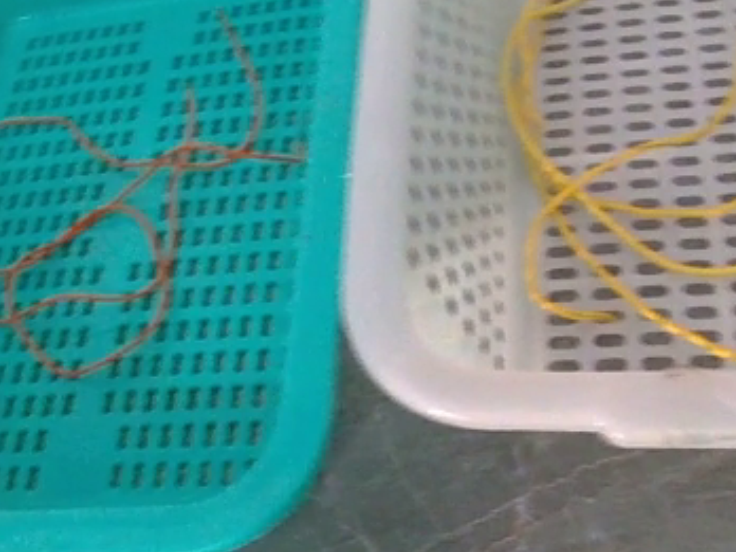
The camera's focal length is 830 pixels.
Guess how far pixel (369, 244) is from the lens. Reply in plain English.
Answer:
The camera is separated from pixel (369, 244) by 21.1 centimeters.
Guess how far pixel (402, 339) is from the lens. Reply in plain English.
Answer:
The camera is separated from pixel (402, 339) by 19.5 centimeters.
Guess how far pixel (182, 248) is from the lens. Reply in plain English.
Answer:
The camera is separated from pixel (182, 248) by 35.7 centimeters.
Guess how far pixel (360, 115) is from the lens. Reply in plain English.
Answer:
The camera is separated from pixel (360, 115) by 23.3 centimeters.
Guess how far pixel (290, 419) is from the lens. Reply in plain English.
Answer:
The camera is separated from pixel (290, 419) by 19.1 centimeters.
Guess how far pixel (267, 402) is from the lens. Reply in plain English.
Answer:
The camera is separated from pixel (267, 402) by 31.0 centimeters.
